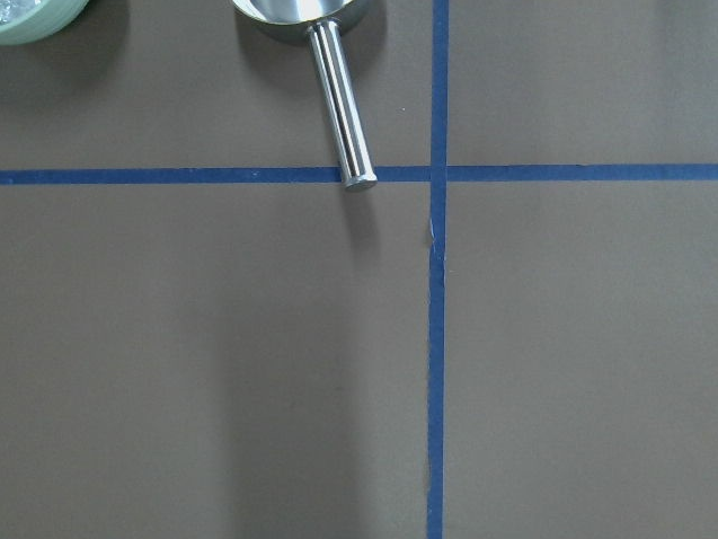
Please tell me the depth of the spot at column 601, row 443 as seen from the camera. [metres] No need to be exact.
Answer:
Around 0.33 m.
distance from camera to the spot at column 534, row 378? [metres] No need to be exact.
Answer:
Looks like 0.33 m.
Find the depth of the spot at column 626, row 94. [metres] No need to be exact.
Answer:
About 0.32 m from the camera.
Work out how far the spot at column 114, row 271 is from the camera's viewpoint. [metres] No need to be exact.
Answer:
Estimated at 0.35 m.
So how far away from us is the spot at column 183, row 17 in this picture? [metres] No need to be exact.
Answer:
Around 0.34 m.
